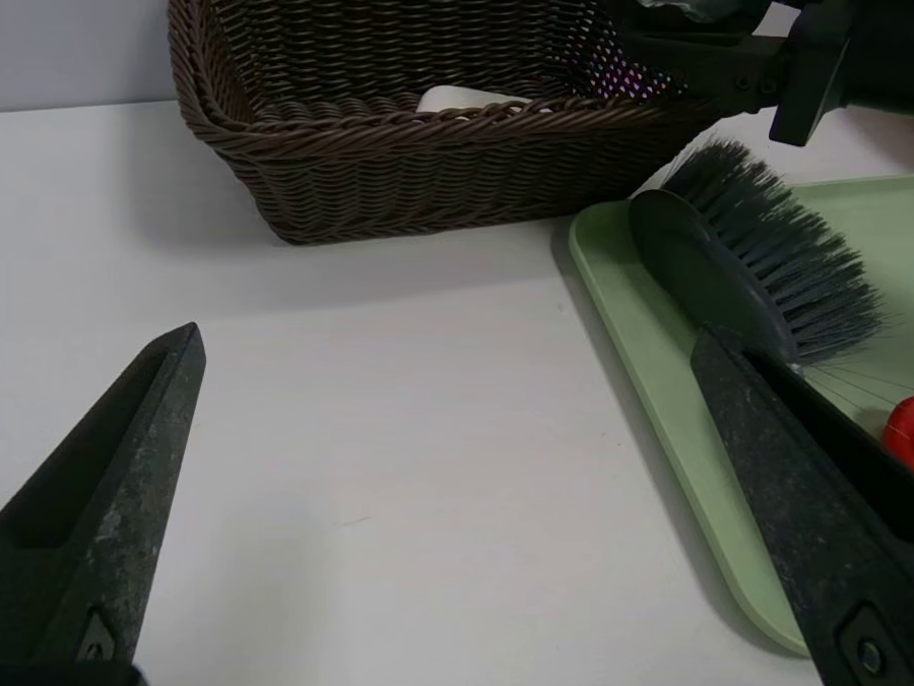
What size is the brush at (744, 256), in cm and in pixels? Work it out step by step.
Real size ≈ 12.8 cm
Edge pixels: (665, 181), (844, 351)
Apparent size = sqrt((844 - 665)^2 + (351 - 181)^2) = 247 px
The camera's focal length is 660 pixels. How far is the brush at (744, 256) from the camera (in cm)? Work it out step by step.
Distance from the camera = focal length * real size / apparent size = 660 * 12.8 / 247 = 34.2 cm
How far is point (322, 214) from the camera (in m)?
0.354
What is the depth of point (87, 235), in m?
0.385
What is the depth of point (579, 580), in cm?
27.3
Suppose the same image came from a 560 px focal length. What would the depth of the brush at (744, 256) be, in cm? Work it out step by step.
Distance from the camera = focal length * real size / apparent size = 560 * 12.8 / 247 = 29.0 cm
